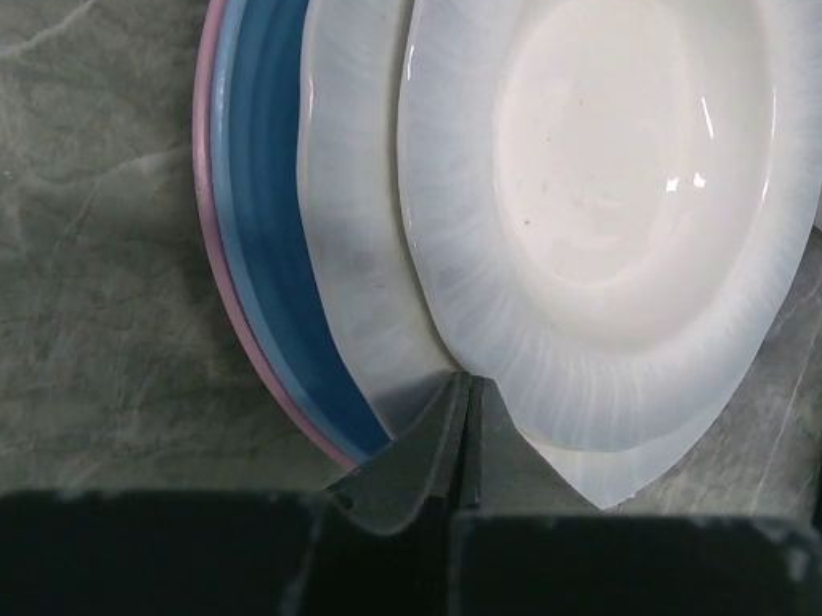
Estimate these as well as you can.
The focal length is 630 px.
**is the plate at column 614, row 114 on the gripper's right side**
Yes

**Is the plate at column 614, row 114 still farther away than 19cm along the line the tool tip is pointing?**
No

